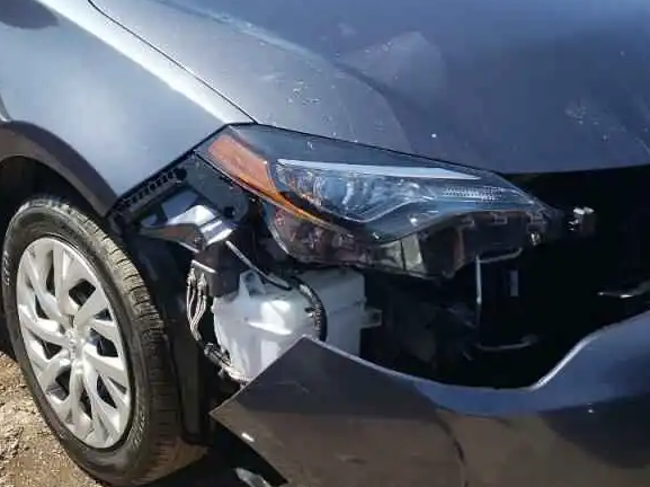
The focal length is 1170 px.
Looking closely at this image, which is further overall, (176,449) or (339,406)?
(176,449)

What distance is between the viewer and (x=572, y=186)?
7.58ft

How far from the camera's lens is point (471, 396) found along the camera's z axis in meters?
2.06

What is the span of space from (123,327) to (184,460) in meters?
0.35

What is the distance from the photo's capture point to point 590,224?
229 cm

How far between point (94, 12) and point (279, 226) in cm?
78

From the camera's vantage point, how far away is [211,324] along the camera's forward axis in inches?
93.4

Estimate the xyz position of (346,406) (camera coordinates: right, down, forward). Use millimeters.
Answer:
(38, 293, 2126)

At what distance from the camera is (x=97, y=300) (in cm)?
259

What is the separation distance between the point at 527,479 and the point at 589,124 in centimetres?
73

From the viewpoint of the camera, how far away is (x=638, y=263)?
7.70 ft

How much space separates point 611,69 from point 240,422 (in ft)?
3.55

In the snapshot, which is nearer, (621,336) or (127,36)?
(621,336)

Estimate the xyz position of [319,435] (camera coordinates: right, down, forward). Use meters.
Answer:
(-0.01, 0.35, 2.18)

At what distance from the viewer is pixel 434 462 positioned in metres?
2.09

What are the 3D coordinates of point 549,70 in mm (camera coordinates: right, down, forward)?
(470, -364, 2462)

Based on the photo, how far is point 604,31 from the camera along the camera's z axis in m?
2.65

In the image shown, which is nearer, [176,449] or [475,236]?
[475,236]

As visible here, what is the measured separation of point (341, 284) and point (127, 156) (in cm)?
53

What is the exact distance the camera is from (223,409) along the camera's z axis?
2.31 meters

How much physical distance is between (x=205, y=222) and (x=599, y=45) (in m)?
0.98
